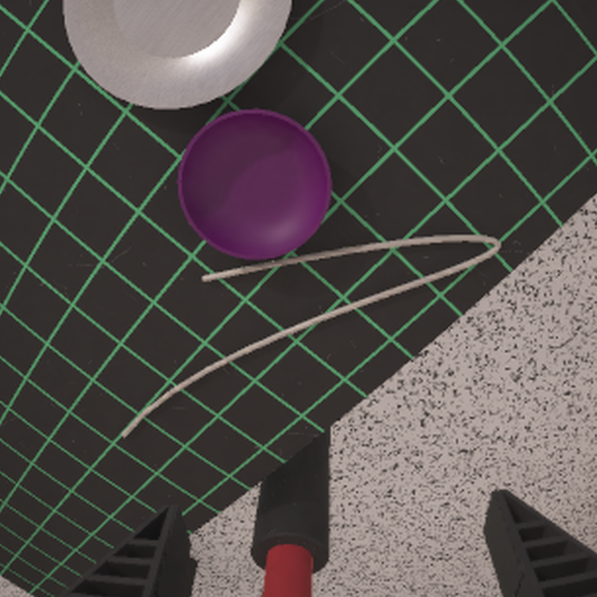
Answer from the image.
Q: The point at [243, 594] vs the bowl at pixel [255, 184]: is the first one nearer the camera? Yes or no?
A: No
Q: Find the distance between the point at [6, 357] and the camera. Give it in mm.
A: 473 mm
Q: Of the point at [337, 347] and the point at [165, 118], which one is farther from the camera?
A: The point at [337, 347]
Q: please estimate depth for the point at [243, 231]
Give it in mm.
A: 395 mm
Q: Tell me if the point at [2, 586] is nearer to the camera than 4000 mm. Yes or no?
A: Yes
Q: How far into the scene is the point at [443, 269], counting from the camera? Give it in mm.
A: 407 mm
